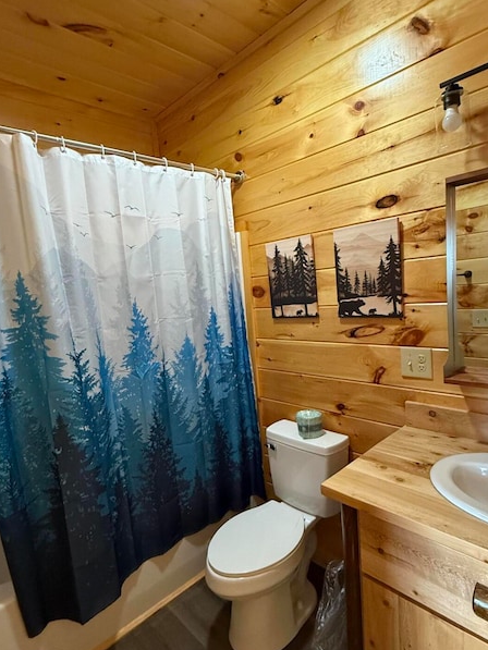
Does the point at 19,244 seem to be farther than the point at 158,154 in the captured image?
No

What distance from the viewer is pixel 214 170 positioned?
6.11ft

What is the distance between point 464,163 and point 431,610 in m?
1.28

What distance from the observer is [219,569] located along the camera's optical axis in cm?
132

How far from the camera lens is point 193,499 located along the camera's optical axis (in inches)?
70.8

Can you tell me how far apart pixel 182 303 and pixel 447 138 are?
1199mm

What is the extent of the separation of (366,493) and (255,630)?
35.7 inches

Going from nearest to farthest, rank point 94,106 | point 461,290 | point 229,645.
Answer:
point 461,290 < point 229,645 < point 94,106

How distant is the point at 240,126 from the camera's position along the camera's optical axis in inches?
73.9

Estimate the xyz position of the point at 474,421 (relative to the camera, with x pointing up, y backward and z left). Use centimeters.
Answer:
(-33, -122, -77)

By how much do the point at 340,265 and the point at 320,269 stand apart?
0.11 metres

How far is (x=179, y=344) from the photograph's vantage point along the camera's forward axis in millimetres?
1742

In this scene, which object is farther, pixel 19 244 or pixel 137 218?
pixel 137 218

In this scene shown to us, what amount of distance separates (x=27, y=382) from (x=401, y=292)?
140cm

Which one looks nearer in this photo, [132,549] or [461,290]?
[461,290]

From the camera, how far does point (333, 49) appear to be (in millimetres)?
1470

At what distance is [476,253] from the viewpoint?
1210mm

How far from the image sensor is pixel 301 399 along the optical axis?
5.90ft

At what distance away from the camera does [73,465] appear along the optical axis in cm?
141

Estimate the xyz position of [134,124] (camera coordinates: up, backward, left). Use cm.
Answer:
(119, -228, 65)

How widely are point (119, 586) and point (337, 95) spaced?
7.11 feet

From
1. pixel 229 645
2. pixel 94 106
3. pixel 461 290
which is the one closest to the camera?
pixel 461 290

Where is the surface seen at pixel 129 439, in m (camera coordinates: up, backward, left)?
(-0.49, -1.60, 0.49)
